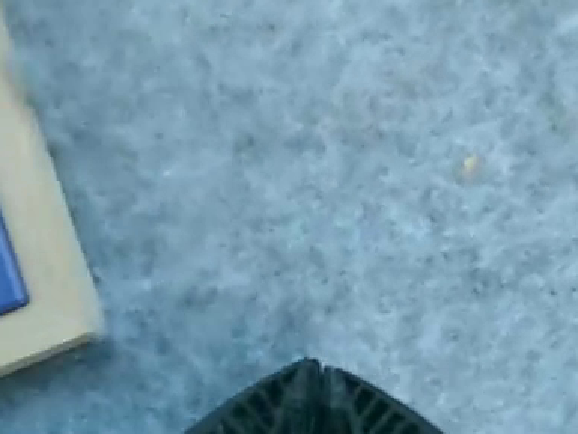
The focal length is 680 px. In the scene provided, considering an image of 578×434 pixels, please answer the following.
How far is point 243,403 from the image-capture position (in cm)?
10.9

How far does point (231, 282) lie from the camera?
13.9 centimetres

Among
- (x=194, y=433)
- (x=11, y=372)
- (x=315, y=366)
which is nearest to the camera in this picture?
(x=194, y=433)

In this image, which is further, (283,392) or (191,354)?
(191,354)

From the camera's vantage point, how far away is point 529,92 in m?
0.136

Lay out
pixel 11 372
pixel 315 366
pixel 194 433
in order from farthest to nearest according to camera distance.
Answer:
pixel 11 372 → pixel 315 366 → pixel 194 433

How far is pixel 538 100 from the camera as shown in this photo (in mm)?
136

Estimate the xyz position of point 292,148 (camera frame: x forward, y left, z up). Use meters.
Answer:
(0.142, -0.001, 0.014)

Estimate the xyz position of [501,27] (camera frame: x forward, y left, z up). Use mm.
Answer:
(139, -44, 39)

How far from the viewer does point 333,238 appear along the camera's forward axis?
137mm

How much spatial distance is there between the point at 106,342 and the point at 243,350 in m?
0.028

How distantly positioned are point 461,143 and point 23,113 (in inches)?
3.51

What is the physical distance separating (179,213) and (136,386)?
36mm

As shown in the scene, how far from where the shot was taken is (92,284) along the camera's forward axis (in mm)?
143

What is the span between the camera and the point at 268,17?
148mm

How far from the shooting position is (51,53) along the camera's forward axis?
0.507 feet

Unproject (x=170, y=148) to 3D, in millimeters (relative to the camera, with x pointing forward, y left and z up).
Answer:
(146, 24, 14)

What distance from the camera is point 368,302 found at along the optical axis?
0.438 feet

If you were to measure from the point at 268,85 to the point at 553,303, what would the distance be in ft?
0.241

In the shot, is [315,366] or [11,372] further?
[11,372]

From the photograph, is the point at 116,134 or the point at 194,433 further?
the point at 116,134

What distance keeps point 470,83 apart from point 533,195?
2.7cm

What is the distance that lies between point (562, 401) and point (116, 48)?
11.7cm
